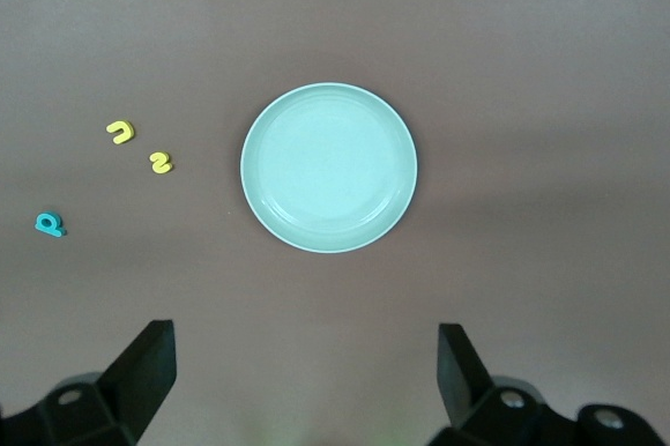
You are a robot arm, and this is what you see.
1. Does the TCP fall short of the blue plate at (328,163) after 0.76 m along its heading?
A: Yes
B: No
B: No
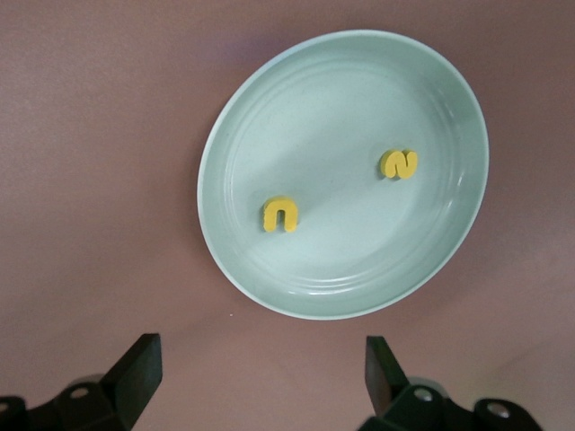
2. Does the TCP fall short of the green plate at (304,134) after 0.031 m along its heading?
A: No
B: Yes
B: Yes
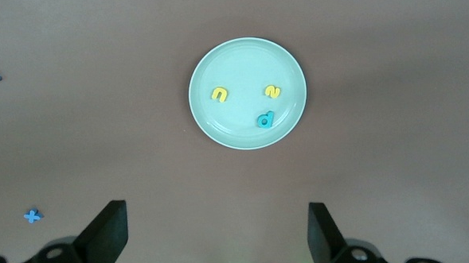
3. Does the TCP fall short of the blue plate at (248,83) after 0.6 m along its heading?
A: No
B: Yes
A: No
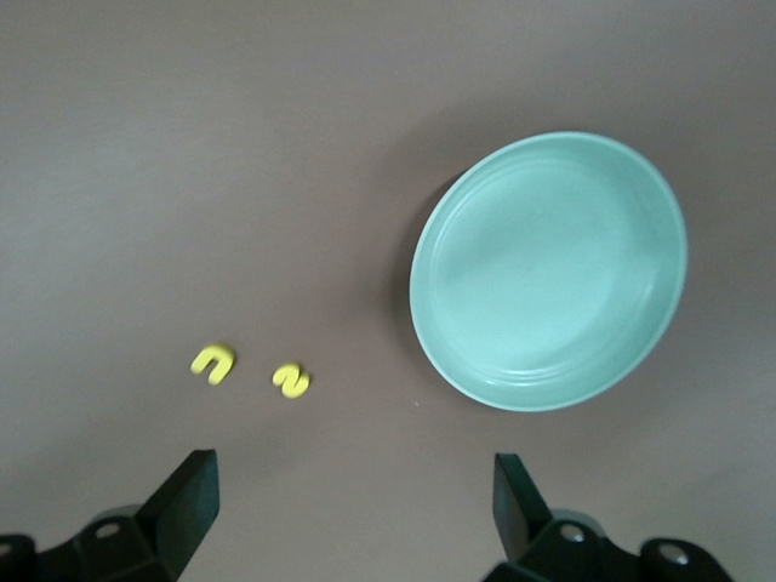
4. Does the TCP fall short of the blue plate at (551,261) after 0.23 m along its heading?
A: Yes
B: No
B: No
